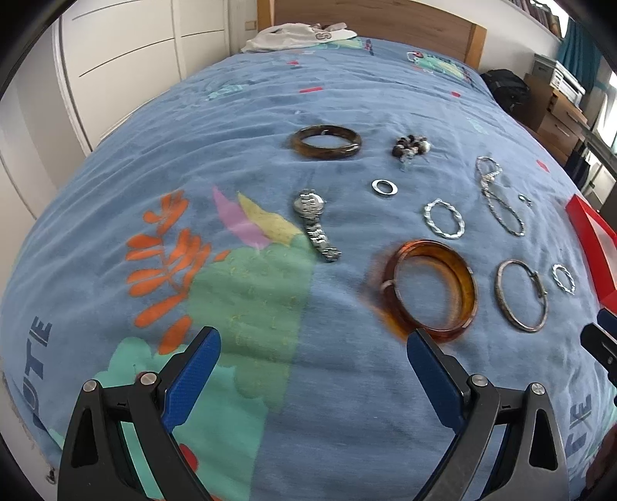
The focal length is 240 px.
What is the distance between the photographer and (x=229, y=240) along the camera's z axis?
162 millimetres

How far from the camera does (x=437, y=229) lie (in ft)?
0.569

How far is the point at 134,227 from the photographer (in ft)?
0.556

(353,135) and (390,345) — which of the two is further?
(353,135)

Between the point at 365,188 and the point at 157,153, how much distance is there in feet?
0.824

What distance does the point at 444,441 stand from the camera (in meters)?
0.092

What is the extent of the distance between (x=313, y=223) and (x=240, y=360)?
0.351ft

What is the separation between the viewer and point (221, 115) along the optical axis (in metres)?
0.277

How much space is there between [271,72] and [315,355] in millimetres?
633

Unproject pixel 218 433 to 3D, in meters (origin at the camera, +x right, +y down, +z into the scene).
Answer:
(-0.052, 0.094, 0.097)

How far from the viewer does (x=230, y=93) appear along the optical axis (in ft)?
1.156

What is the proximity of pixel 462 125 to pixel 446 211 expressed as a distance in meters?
0.296

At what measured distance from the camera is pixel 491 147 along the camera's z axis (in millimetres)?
284

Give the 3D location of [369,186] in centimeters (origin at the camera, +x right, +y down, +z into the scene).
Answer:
(4.9, -6.6, 19.5)

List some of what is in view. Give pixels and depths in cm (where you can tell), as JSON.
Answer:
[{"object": "silver watch", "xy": [315, 224], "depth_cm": 17.2}, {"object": "amber bangle", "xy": [429, 285]}, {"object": "twisted silver bracelet", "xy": [444, 219]}, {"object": "small ring", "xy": [384, 187]}, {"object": "beaded bracelet", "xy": [411, 147]}, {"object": "dark bangle", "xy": [326, 141]}]

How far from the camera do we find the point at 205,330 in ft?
0.329

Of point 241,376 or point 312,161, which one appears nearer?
point 241,376

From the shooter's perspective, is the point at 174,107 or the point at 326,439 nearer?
the point at 326,439
